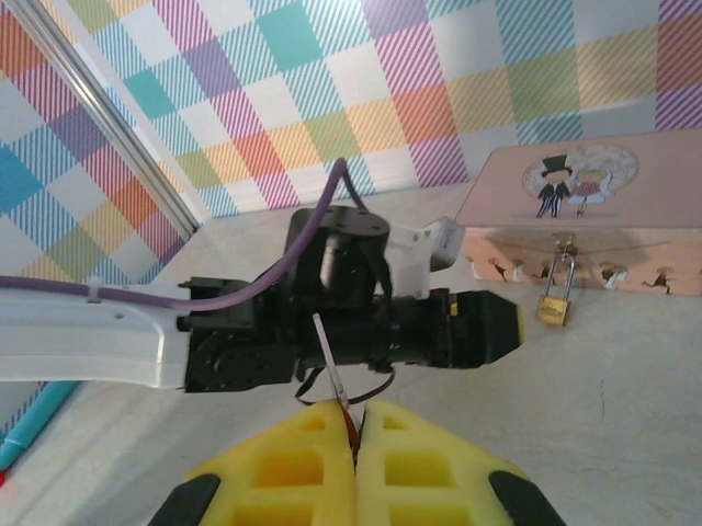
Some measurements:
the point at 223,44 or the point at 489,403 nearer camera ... The point at 489,403
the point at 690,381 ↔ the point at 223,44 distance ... 78.2 centimetres
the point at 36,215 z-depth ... 79.4 centimetres
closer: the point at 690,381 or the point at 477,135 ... The point at 690,381
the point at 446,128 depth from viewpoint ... 69.3 centimetres
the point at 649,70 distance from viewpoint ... 54.9 centimetres
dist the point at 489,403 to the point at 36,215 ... 84.0 centimetres
